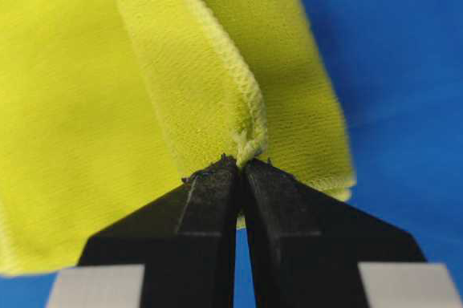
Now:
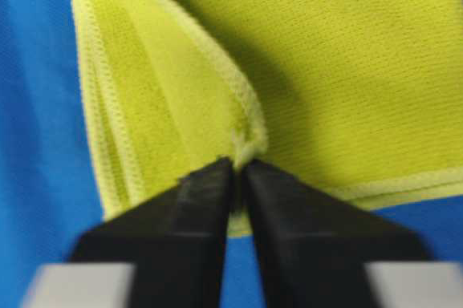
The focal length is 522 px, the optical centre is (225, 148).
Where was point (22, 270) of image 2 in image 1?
out of view
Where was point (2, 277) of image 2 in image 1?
out of view
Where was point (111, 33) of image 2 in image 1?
out of view
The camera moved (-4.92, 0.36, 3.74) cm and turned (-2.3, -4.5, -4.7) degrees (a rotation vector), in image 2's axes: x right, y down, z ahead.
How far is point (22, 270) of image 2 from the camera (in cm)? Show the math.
Same point in image 1: out of view, so can't triangulate
Depth by eye ≈ 21.3 cm
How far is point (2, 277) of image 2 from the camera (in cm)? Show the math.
Same point in image 1: out of view, so can't triangulate
Depth by eye ≈ 21.4 cm
